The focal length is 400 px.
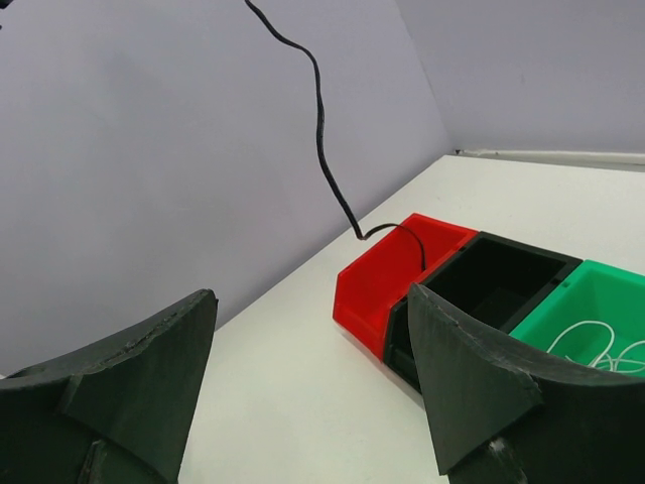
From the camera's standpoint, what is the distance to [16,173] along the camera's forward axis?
21.88 inches

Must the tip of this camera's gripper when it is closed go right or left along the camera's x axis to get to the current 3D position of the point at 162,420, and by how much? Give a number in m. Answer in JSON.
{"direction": "left", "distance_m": 0.036}

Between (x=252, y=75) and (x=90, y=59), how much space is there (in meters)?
0.24

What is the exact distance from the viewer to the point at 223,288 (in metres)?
0.73

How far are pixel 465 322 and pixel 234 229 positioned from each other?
644 mm

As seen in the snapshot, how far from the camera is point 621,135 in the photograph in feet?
1.82

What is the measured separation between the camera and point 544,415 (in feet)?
0.19

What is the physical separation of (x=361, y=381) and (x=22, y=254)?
1.738 feet

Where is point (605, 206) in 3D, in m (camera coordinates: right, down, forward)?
(0.354, -0.048, 0.496)

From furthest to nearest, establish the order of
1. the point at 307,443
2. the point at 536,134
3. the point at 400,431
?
the point at 536,134, the point at 307,443, the point at 400,431

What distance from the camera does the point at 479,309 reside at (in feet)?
1.50

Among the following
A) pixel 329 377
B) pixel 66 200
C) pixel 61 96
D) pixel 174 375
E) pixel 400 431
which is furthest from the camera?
pixel 66 200

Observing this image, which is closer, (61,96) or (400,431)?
(400,431)

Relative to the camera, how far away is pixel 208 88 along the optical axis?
0.64 m

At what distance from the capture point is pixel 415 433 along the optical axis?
37.8 centimetres

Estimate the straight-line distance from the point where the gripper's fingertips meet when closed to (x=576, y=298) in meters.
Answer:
0.28

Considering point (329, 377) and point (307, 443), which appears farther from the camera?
point (329, 377)

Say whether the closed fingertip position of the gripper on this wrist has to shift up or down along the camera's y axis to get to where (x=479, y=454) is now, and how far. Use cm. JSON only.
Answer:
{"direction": "down", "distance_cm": 2.4}

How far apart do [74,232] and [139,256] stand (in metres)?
0.10

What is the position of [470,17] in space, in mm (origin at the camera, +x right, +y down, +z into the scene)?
(235, -365, 635)

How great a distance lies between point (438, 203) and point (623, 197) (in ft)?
0.89

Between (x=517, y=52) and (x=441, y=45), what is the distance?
154mm

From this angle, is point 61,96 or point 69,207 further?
point 69,207

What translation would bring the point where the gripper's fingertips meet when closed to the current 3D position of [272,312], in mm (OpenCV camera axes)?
(-83, 96, 531)

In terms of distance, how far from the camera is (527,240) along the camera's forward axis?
0.52 meters

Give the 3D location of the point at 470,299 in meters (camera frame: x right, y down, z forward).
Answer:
(0.166, 0.063, 0.453)

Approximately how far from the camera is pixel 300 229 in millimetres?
768
